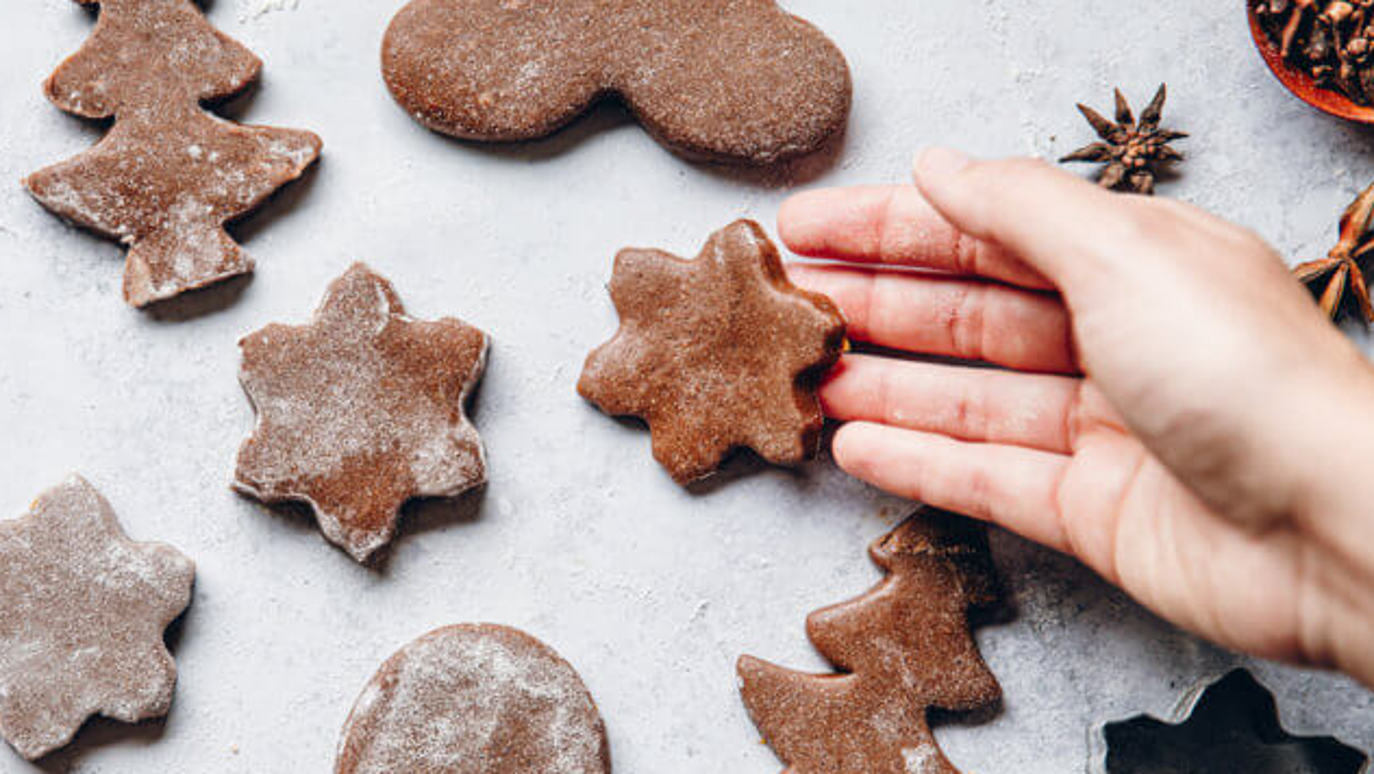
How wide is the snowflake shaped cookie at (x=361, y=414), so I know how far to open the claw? 6.4 cm
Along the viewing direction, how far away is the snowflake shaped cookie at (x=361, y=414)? 43.1 cm
